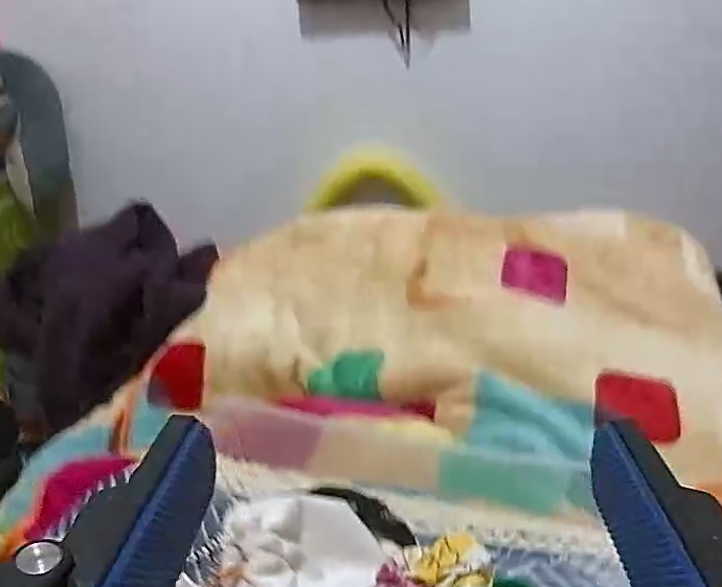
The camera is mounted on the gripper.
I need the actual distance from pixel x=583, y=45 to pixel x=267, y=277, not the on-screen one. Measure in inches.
39.1 in

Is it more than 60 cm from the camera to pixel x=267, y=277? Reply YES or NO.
YES

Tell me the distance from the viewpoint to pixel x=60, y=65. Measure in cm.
164.0 cm

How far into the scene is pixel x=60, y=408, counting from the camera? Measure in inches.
31.8 in

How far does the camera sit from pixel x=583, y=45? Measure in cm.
137.2 cm

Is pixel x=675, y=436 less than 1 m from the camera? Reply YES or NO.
YES

